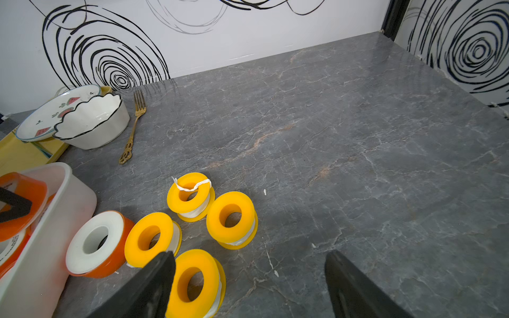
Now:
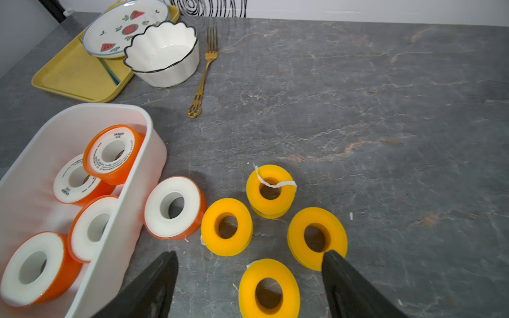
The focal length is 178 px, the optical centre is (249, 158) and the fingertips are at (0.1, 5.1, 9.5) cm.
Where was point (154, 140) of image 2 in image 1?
[75, 185]
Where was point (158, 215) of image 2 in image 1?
[80, 253]
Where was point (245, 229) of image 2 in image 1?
[167, 233]
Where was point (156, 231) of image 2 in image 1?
[77, 270]
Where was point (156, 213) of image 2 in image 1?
[78, 253]
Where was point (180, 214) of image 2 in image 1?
[103, 245]
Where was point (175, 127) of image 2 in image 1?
[107, 176]
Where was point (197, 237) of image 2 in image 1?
[126, 264]
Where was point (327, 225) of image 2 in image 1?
[238, 202]
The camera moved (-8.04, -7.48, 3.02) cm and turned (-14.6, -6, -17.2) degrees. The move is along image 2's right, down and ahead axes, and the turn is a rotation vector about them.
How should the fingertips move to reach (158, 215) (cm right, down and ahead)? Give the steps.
In image 1: (80, 253)
Lens distortion: small
Corrected for the turn = (80, 253) rotated by (14.6, 6, 17.2) degrees = (110, 154)
Parallax in y = 154 - 215 = -61 px
Pixels from centre = 154 - 158 = -4 px
Depth = (focal length * move down - pixels from centre * move ahead) / parallax = (178 * (-7.48) - (-4) * 3.02) / (-61) = (-1331.44 - (-12.08)) / (-61) = -1319.36 / (-61) = 21.6 cm
Right of the camera ≈ -10.9 cm
Down from the camera ≈ 6.5 cm
Offset = (right, down, depth) - fingertips = (-10.9, 6.5, 21.6) - (0.1, 5.1, 9.5) = (-11.0, 1.4, 12.1) cm
If I closed now, would that point be between the fingertips? no
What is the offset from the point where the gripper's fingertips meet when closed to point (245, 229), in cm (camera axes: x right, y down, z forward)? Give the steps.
In image 1: (167, 233)
Lens distortion: small
Corrected for the turn = (167, 233) rotated by (14.6, 6, 17.2) degrees = (182, 161)
Parallax in y = 161 - 229 = -68 px
Pixels from centre = 161 - 158 = 3 px
Depth = (focal length * move down - pixels from centre * move ahead) / parallax = (178 * (-7.48) - 3 * 3.02) / (-68) = (-1331.44 - 9.06) / (-68) = -1340.5 / (-68) = 19.7 cm
Right of the camera ≈ -0.4 cm
Down from the camera ≈ 7.4 cm
Offset = (right, down, depth) - fingertips = (-0.4, 7.4, 19.7) - (0.1, 5.1, 9.5) = (-0.5, 2.3, 10.2) cm
If I closed now, would that point be between the fingertips? no
